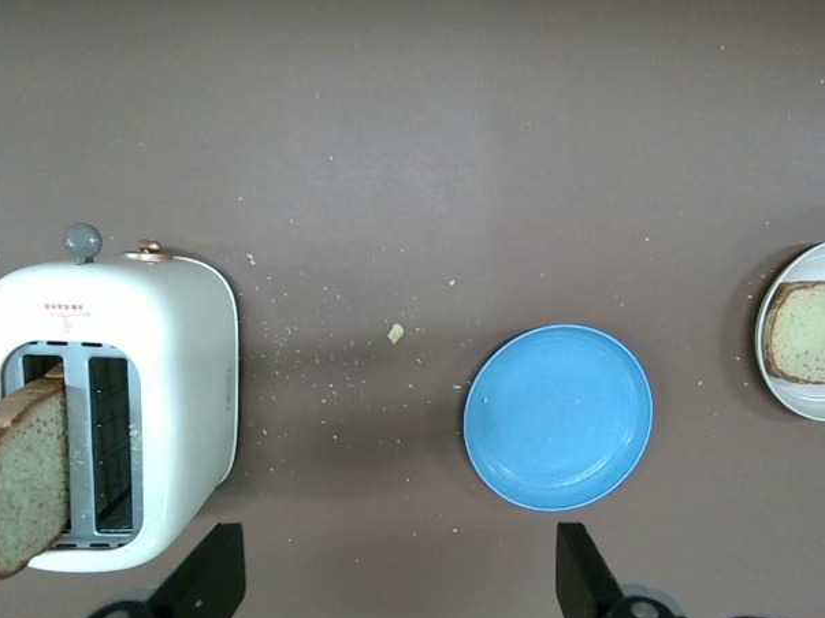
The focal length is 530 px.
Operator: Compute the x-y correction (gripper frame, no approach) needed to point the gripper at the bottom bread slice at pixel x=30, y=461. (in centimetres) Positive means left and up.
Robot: (24.5, -3.3)
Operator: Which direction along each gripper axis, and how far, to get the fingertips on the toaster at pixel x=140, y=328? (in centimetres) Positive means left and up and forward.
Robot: (18.8, 4.9, 19.3)
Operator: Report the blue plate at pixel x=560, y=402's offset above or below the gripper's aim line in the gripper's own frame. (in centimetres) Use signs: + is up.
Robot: -4.5
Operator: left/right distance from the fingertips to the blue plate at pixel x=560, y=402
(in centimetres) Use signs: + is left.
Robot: -14.0
